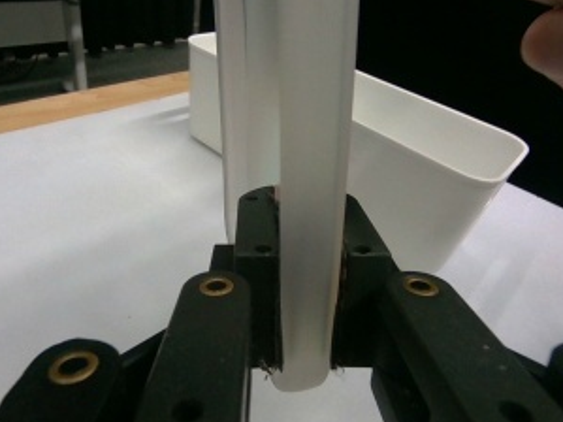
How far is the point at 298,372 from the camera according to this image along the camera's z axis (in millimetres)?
83

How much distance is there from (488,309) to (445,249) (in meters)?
0.060

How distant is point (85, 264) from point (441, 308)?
9.39 inches

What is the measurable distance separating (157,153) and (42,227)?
12.9 centimetres

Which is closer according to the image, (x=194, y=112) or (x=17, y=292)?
(x=17, y=292)

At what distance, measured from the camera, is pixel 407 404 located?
68mm

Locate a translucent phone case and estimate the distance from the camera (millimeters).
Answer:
[309, 172], 66 millimeters

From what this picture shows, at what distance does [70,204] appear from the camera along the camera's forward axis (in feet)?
0.965

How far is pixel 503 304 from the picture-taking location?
309mm

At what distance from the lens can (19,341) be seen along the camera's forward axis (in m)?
0.204

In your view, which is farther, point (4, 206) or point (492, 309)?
point (492, 309)

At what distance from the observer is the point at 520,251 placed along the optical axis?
367 millimetres

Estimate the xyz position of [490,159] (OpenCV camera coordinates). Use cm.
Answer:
(15.8, -3.9, 32.0)

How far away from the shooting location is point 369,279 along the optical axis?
0.080m

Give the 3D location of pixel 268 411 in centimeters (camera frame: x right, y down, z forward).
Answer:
(-0.7, 10.2, 20.6)

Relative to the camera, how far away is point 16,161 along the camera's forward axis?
1.052 ft

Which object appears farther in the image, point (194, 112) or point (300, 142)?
point (194, 112)

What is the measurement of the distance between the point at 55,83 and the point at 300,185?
2098 millimetres
